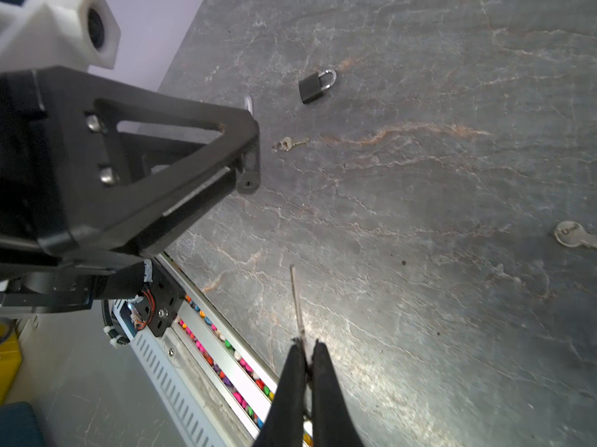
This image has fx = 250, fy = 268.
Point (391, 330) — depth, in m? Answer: roughly 0.230 meters
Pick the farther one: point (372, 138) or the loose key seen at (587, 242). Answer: point (372, 138)
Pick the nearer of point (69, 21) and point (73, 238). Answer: point (73, 238)
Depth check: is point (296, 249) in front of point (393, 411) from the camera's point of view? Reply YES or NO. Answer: NO
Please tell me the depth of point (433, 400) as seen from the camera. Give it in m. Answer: roughly 0.205 meters
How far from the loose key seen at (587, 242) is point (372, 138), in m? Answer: roughly 0.192 meters
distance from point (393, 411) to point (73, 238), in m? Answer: roughly 0.251 meters
